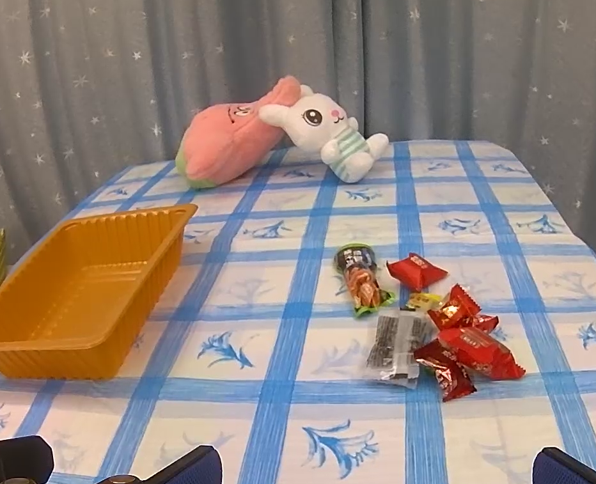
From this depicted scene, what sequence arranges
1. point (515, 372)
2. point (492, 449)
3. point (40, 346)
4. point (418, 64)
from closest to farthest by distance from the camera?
point (492, 449) → point (515, 372) → point (40, 346) → point (418, 64)

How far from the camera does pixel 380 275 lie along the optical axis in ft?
1.699

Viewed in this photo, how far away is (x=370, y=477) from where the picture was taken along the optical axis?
29.4cm

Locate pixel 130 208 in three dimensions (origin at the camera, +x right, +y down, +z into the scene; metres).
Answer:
(-0.292, -0.067, 0.801)

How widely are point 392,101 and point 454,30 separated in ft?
0.663

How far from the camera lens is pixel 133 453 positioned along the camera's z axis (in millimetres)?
341

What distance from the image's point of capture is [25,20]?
91.7 cm

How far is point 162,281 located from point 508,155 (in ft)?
2.154

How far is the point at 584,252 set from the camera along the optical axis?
508 millimetres

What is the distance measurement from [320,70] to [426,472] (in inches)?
30.94

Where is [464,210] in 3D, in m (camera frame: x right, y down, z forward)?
(0.226, -0.049, 0.632)

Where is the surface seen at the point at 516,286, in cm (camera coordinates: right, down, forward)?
(22.9, 4.2, 46.8)

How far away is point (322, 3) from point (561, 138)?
1.874 ft

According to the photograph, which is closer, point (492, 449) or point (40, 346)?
point (492, 449)

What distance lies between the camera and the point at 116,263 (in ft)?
2.055

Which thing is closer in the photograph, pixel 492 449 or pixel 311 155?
pixel 492 449

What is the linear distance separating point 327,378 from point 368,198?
0.365 meters

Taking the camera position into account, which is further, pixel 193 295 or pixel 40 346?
pixel 193 295

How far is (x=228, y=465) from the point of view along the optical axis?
0.321m

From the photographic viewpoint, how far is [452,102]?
94.5 centimetres

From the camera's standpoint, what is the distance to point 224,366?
41.9 centimetres

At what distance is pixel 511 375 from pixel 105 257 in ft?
1.731

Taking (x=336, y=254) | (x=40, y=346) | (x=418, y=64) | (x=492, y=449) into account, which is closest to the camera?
(x=492, y=449)
